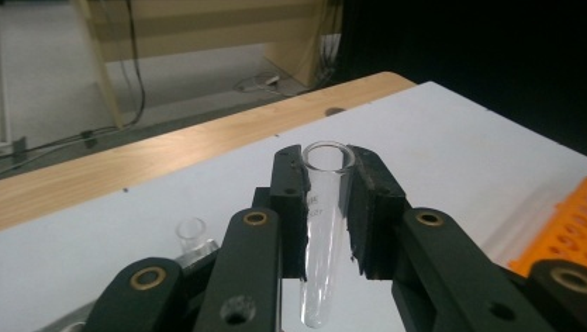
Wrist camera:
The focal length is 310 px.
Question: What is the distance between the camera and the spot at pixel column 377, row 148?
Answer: 43.3 cm

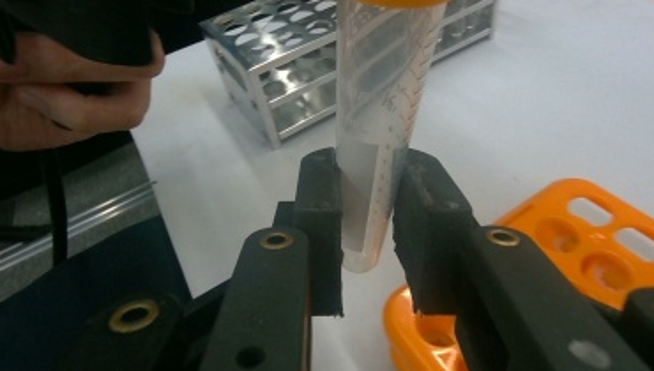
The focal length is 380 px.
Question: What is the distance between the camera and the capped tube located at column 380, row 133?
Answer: 7.6 cm

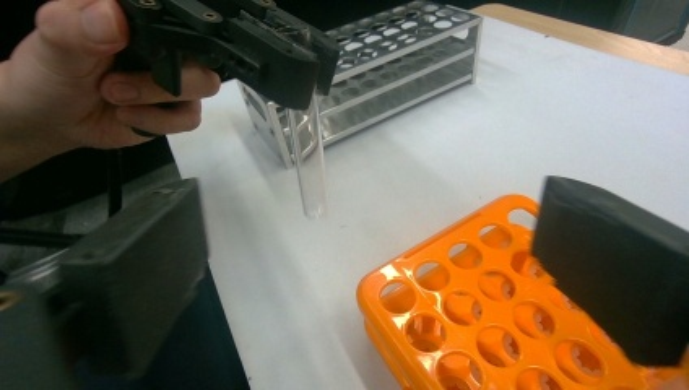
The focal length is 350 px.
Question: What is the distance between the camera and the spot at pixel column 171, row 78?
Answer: 16.5 cm

